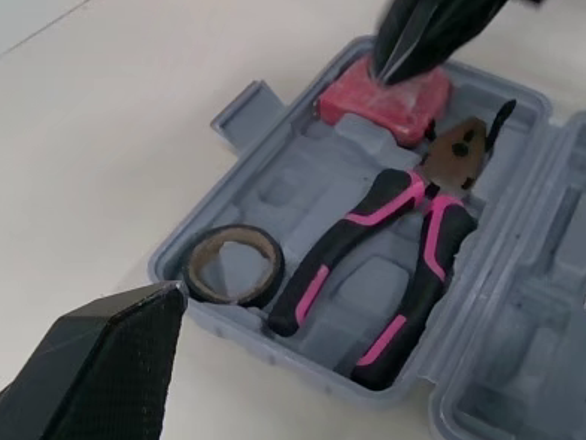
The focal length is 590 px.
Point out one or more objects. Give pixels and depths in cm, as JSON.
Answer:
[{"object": "pink tape measure", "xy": [380, 105], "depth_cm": 30.8}]

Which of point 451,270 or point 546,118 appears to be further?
point 546,118

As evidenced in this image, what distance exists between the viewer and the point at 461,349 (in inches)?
8.60

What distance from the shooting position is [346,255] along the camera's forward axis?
0.858 feet

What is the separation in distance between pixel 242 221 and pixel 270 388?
8.2 centimetres

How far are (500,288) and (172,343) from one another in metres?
0.175

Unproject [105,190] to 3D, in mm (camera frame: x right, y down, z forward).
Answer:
(-93, -15, 303)

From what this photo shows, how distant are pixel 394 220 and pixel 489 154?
0.065 m

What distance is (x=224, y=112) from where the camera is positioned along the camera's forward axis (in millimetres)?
291

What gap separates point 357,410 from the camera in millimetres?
225

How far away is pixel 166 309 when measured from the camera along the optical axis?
92 millimetres

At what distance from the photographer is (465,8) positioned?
210mm

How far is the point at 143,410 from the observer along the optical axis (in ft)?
0.266

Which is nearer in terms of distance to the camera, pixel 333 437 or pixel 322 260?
pixel 333 437

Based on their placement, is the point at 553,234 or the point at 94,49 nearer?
the point at 553,234

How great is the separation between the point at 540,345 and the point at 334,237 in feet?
0.318

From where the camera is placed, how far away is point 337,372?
23.0 centimetres

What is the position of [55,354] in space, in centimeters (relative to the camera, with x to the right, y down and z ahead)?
(-2.8, 1.6, 7.0)
